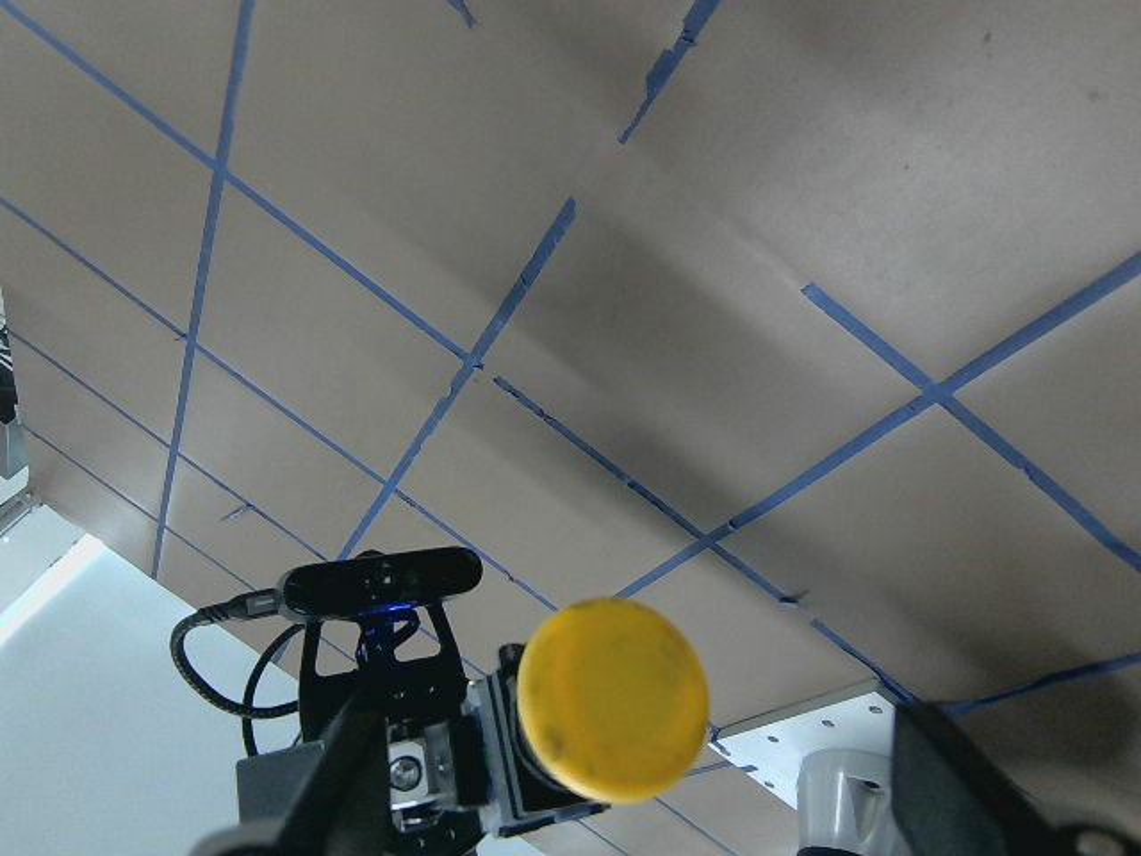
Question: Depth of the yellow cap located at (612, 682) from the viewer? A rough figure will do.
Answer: approximately 17 centimetres

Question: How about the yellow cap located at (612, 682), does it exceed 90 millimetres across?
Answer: no

